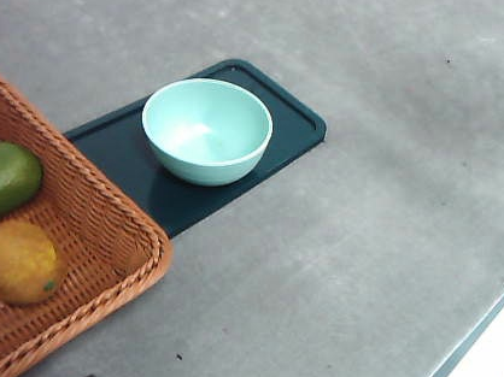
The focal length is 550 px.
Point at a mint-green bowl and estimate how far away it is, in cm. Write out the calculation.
Position in the image: (206, 125)
Opposite edges: (147, 101), (260, 157)
Span in the image = √((260 - 147)² + (157 - 101)²) = 126 px
Actual span ≈ 12.1 cm
Depth = focal length · actual span / span in the image = 550 · 12.1 / 126 = 52.8 cm
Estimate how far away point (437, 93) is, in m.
0.71
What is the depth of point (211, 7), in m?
0.73
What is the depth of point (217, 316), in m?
0.46
